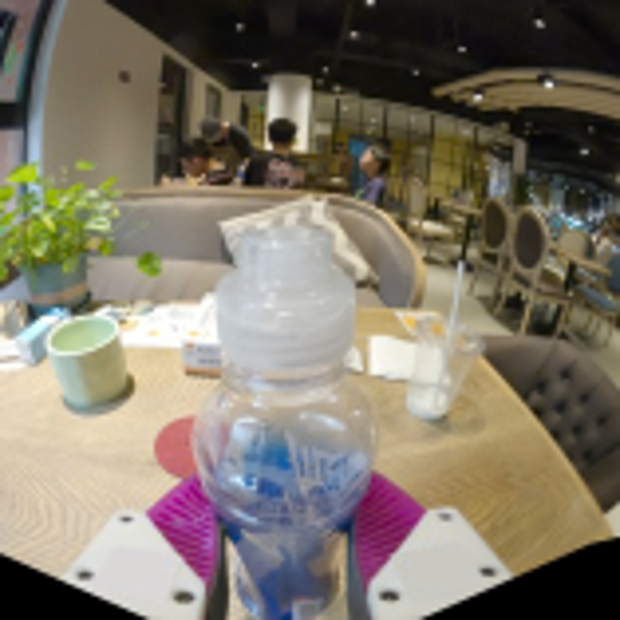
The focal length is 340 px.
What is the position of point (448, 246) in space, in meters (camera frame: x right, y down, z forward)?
(2.109, -0.976, 4.908)

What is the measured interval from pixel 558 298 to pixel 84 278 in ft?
9.891

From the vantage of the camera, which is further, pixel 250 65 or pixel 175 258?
pixel 250 65

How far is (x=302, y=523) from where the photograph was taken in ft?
0.274

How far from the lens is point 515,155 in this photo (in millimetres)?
5395

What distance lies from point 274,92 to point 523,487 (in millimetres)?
5616

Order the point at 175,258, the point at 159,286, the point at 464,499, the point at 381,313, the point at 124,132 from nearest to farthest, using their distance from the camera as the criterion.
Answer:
1. the point at 464,499
2. the point at 381,313
3. the point at 159,286
4. the point at 175,258
5. the point at 124,132

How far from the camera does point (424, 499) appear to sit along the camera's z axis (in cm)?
28.9

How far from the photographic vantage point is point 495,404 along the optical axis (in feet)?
1.446

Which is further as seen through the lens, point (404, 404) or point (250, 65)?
point (250, 65)

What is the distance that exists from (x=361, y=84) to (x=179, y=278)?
210.38 inches

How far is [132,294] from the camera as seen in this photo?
3.816 feet

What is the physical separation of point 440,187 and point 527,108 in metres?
2.548

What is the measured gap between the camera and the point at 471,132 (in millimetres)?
5588

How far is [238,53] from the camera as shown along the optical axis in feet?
12.402

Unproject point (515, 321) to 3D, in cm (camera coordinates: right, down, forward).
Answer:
(186.3, 8.0, 271.8)

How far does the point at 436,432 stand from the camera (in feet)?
1.254
